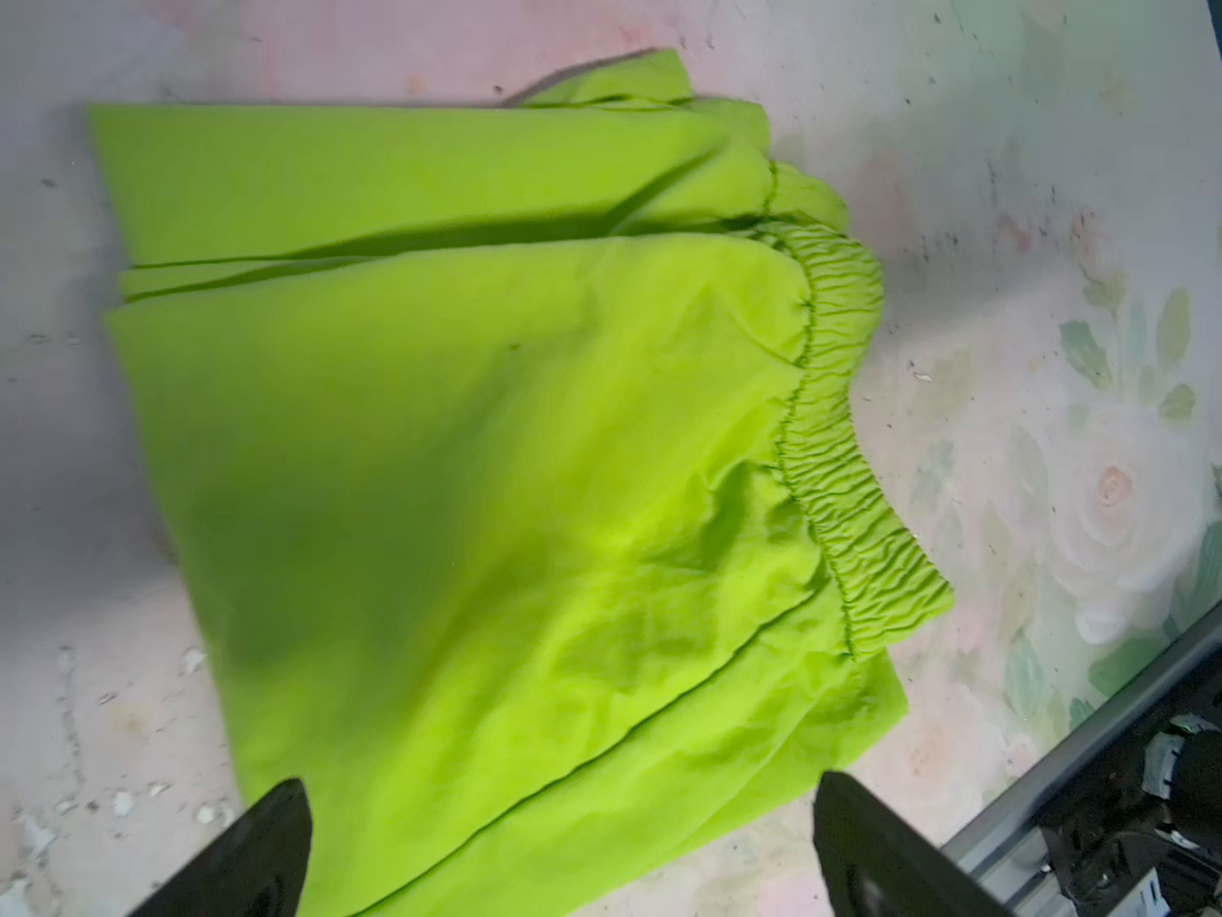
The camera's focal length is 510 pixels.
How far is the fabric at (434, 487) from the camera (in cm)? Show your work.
Real span ≈ 25.5 cm
Opposite edges: (176, 545), (847, 396)
Apparent span = √((847 − 176)² + (545 − 396)²) = 687 px
Distance = focal length × real span / apparent span = 510 × 25.5 / 687 = 18.9 cm
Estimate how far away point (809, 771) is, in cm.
22.8
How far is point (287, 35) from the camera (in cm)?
18.5
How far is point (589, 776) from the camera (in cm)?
18.9
